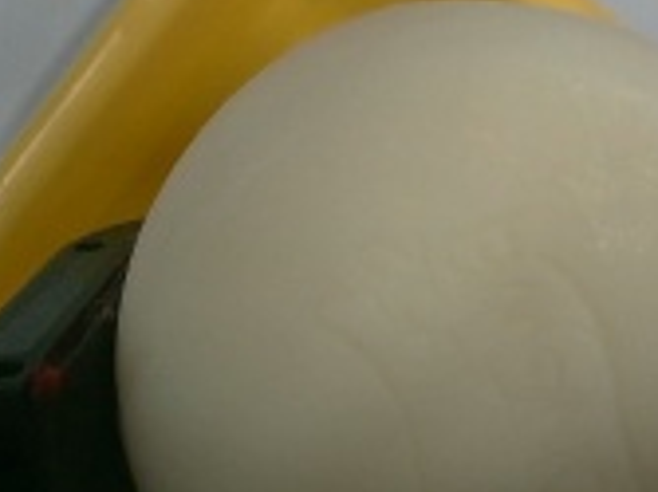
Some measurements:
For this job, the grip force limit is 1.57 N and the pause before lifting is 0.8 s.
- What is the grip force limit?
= The grip force limit is 1.57 N.
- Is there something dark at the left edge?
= Yes, there is a dark object at the left edge.
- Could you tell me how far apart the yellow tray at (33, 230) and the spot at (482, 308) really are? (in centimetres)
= 7.0
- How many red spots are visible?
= One red spot
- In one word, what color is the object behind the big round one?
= Yellow
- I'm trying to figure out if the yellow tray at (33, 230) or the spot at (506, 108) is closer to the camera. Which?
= spot at (506, 108)
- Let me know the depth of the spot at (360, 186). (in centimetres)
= 6.9
